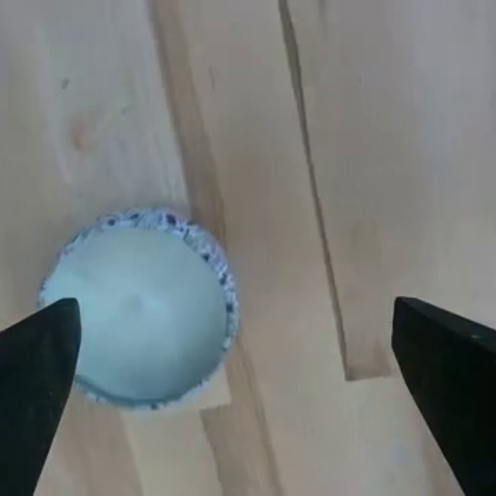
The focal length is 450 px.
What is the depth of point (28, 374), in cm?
7.9
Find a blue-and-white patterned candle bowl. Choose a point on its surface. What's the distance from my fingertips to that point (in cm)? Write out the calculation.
Where the fingertips would meet: at (248, 322), depth ≈ 10.9 cm
Blue-and-white patterned candle bowl: at (141, 267), depth ≈ 14.0 cm
Forward = object depth - fingertip depth = 14.0 - 10.9 = 3.1 cm
Right of the fingertips ≈ -3.0 cm
Down from the fingertips ≈ -1.2 cm
Straight-line distance = √(forward² + right² + down²) = √(3.1² + (-3.0)² + (-1.2)²) = 4.5 cm
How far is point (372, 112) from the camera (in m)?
0.156
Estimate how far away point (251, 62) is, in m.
0.156
